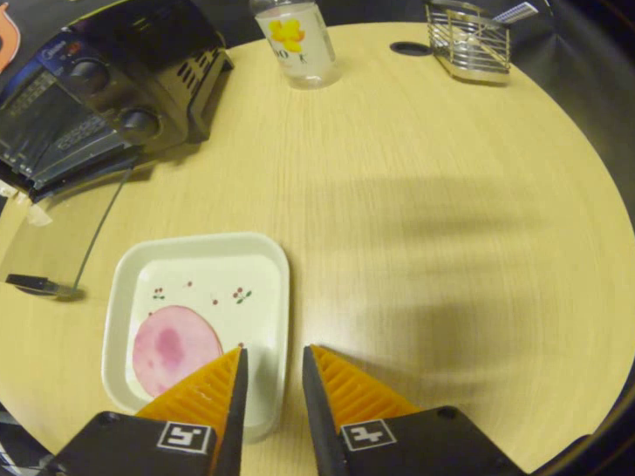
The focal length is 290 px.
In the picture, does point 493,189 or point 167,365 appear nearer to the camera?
point 167,365

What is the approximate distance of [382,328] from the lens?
15.0 cm

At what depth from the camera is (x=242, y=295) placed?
169 mm

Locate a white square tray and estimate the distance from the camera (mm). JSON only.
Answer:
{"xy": [249, 281], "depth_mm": 173}

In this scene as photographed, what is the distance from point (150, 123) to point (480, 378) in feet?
1.01

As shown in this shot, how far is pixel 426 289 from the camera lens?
15.6 cm

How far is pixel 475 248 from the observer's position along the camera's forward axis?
16.2 centimetres

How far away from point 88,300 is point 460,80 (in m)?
0.48

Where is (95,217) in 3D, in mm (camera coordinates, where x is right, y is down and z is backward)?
(-242, -28, -234)

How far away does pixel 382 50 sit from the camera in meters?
0.30

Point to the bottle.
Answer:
(290, 23)

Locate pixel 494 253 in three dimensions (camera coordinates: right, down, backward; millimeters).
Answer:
(119, 10, -158)

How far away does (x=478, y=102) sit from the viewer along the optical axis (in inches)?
8.80

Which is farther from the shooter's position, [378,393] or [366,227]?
[366,227]

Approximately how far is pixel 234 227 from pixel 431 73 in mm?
302

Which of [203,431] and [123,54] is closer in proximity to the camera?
[203,431]

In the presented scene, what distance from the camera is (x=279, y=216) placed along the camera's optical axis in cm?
19.5

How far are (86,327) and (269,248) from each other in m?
0.20

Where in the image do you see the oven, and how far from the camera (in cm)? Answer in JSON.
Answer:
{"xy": [100, 87], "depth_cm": 13.1}

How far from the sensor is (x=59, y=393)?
145mm
